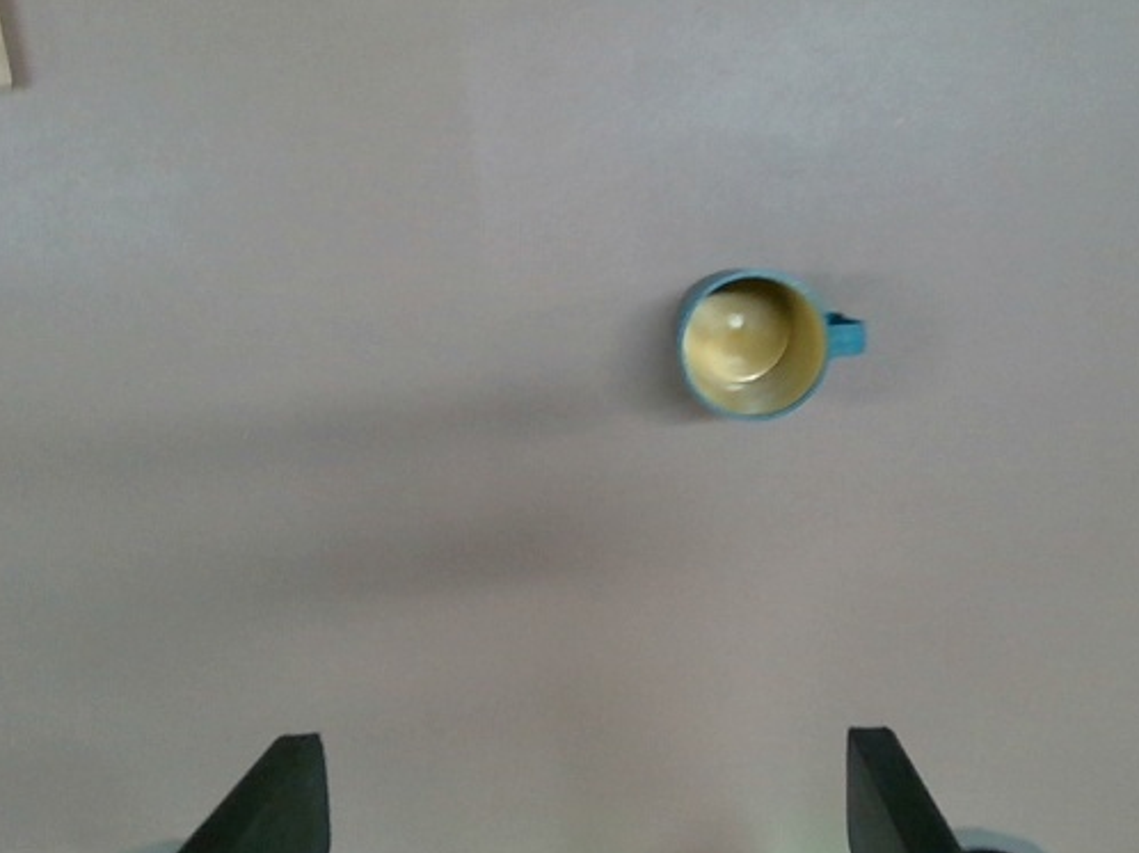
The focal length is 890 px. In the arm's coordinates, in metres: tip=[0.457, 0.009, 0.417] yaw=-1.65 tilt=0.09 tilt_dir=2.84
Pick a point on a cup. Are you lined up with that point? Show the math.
Cup: at (760, 341)
Where the gripper would land: (636, 382)
Error right in the image ≈ 0.078 m
Error up in the image ≈ 0.028 m
Image right, in the arm's axes = (cos(yaw), sin(yaw)) = (cos(-1.65), sin(-1.65)) = (-0.079, -0.997)
Image up, in the arm's axes = (-sin(yaw), cos(yaw)) = (0.997, -0.079)
Move = error right * image right + error up * image up = 0.078 * (-0.079, -0.997) + 0.028 * (0.997, -0.079) = (0.022, -0.080) m
Target = tip + move = (0.457, 0.009) + (0.022, -0.080) = (0.479, -0.071) m
Length of the move = sqrt(0.022^2 + (-0.080)^2) = 0.083 m
Lined up (within 0.02 m)? 0.083 >= 0.02, so no
